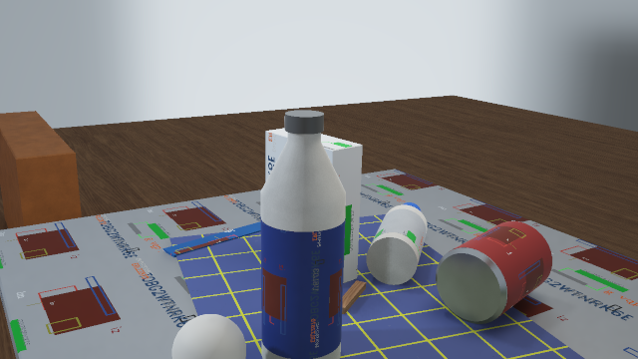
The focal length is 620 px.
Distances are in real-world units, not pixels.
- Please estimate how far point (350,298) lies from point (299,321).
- 137 mm
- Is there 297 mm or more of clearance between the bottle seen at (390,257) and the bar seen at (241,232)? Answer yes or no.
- No
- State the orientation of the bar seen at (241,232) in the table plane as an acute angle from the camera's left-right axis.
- 43°
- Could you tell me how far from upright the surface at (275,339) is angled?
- 0°
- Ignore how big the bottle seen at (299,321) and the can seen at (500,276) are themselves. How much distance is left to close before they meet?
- 116 mm
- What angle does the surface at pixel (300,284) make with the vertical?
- 0°
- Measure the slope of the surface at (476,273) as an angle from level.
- 90°
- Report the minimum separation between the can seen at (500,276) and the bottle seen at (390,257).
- 38 mm
